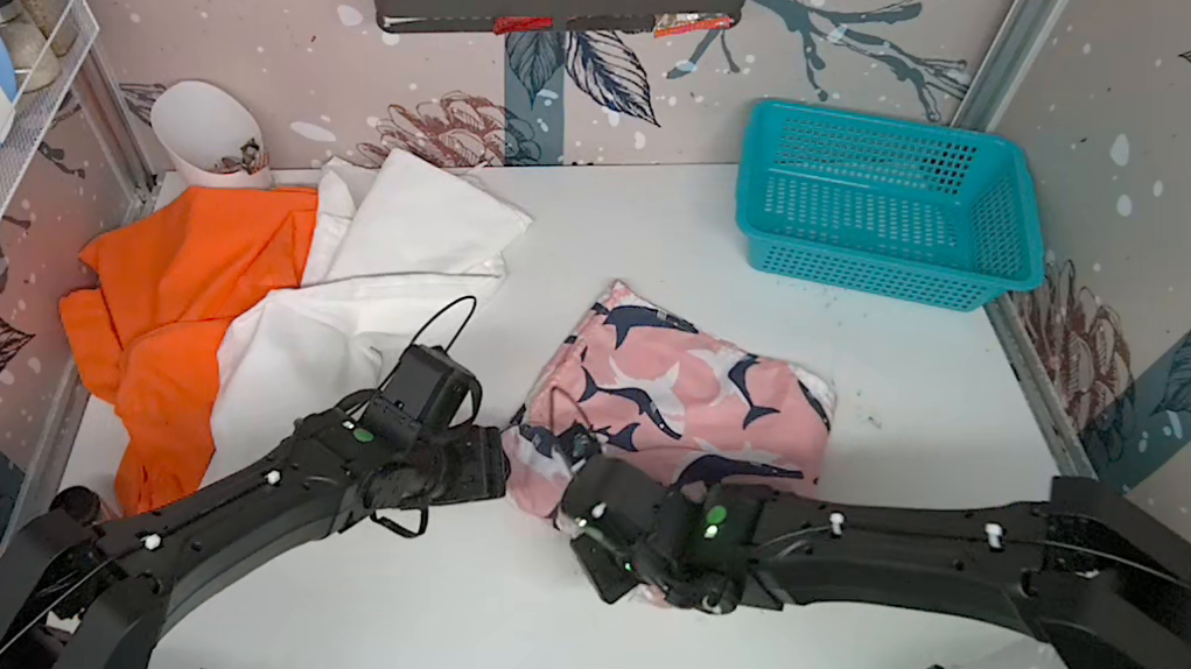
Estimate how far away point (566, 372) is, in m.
1.006
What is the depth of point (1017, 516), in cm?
48.8
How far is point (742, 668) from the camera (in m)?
0.823
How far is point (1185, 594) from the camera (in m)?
0.462
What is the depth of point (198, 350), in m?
1.013
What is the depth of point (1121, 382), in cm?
94.8
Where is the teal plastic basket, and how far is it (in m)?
(925, 211), 1.179 m
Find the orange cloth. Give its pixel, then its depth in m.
(161, 295), 1.075 m
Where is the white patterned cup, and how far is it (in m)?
(211, 140), 1.123 m
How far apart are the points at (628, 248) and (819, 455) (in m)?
0.356
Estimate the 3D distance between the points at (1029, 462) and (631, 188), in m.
0.591
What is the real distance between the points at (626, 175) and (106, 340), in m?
0.735
